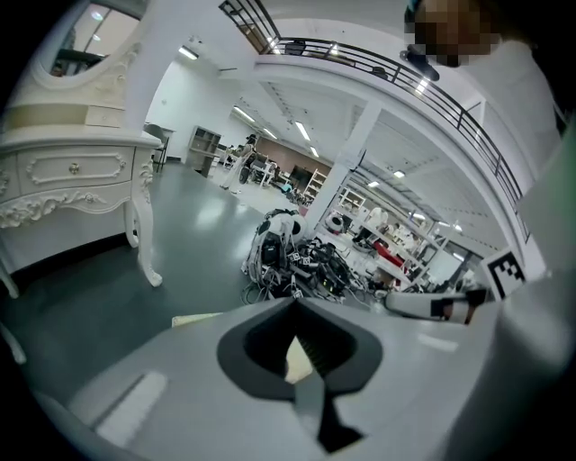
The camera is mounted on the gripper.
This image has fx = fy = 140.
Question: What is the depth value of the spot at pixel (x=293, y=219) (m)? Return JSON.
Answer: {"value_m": 1.63}

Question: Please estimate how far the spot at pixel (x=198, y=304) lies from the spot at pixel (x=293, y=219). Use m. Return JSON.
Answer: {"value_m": 1.28}

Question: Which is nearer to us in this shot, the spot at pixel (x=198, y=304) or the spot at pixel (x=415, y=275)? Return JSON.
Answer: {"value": "spot at pixel (x=198, y=304)"}

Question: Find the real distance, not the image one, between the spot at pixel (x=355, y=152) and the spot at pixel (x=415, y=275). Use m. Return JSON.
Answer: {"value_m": 2.71}

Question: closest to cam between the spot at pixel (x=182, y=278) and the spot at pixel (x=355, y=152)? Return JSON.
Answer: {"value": "spot at pixel (x=182, y=278)"}

